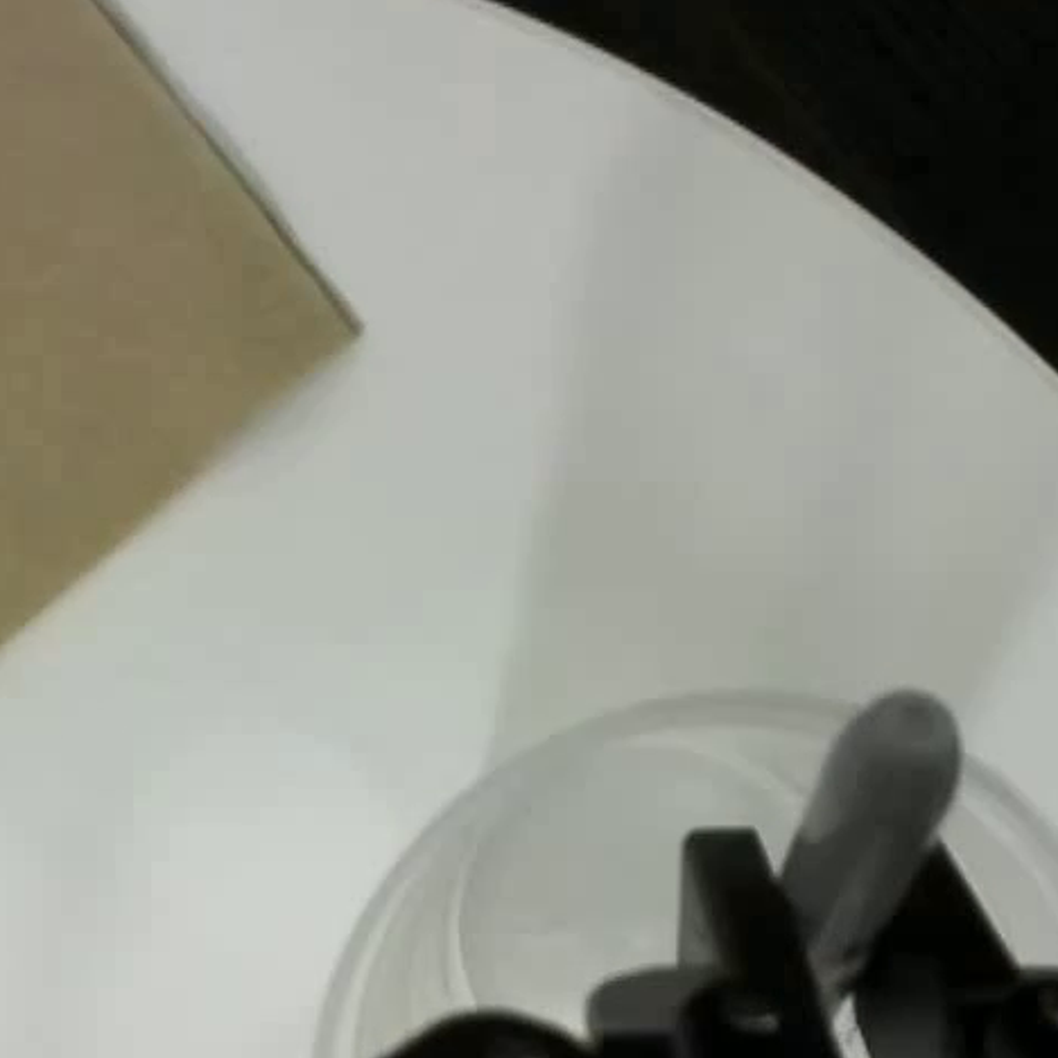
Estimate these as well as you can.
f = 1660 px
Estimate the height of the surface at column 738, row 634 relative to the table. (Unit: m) 0.00 meters.
